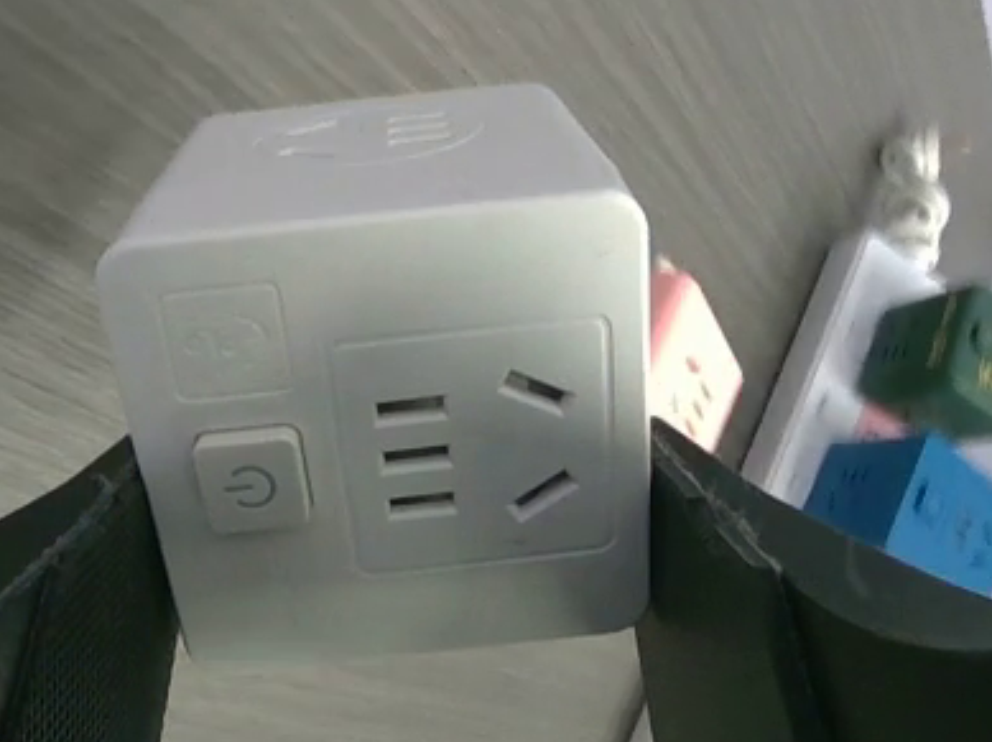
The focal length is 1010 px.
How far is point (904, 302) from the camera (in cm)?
50.1
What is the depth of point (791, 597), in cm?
8.1
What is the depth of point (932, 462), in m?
0.397
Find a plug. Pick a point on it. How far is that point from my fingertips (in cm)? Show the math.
Where the fingertips would meet: at (416, 429), depth ≈ 14.9 cm
Plug: at (376, 302), depth ≈ 10.5 cm
Forward = object depth - fingertip depth = 10.5 - 14.9 = -4.4 cm
Right of the fingertips ≈ -0.3 cm
Down from the fingertips ≈ -1.9 cm
Total distance = √(forward² + right² + down²) = √((-4.4)² + (-0.3)² + (-1.9)²) = 4.8 cm
